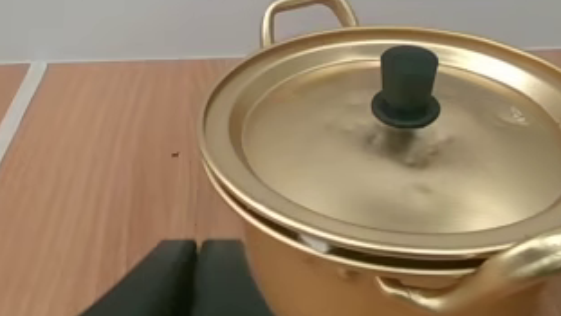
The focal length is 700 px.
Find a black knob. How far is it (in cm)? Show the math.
Pixel: (403, 103)
Edge pixels: (405, 46), (405, 127)
Span in pixels = 127 − 46 = 81 px
Physical span ≈ 3.2 cm
Distance = focal length × physical span ÷ span in pixels = 700 × 3.2 ÷ 81 = 27.7 cm
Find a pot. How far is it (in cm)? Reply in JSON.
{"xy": [412, 174], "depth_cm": 25.4}
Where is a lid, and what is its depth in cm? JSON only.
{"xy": [367, 152], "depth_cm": 26.5}
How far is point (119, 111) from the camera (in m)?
0.44
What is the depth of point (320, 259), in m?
0.23
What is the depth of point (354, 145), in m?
0.27
